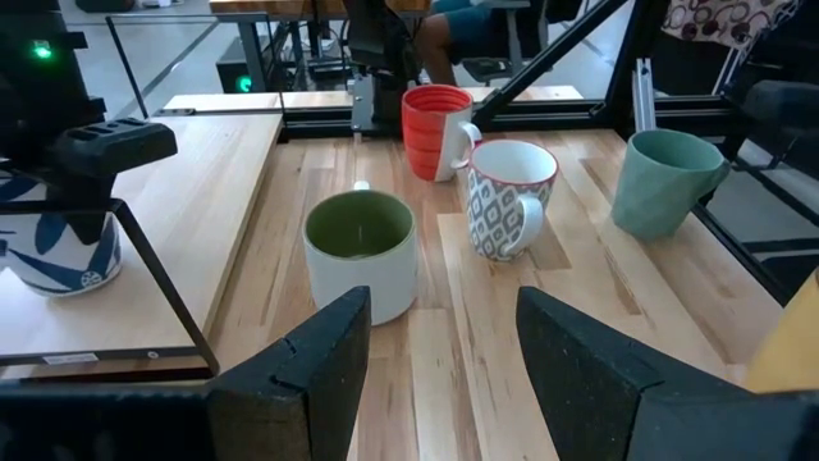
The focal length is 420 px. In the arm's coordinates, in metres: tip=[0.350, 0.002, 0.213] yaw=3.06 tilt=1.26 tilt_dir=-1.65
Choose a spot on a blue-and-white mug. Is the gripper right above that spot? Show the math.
Blue-and-white mug: at (53, 243)
Going straight down, the gripper lands: below the picture
Gap right in the picture ~ -0.269 m
Gap up in the picture ~ 0.152 m
Picture right, in the arm's axes = (cos(yaw), sin(yaw)) = (cos(3.06), sin(3.06)) = (-0.997, 0.082)
Picture up, in the arm's axes = (-sin(yaw), cos(yaw)) = (-0.082, -0.997)
Move = gap right * picture right + gap up * picture up = -0.269 * (-0.997, 0.082) + 0.152 * (-0.082, -0.997) = (0.256, -0.174) m
New position = tip + move = (0.350, 0.002) + (0.256, -0.174) = (0.606, -0.172) m
Length of the move = sqrt(0.256**2 + (-0.174)**2) = 0.310 m
Lined up (within 0.02 m)? 0.310 >= 0.02, so no
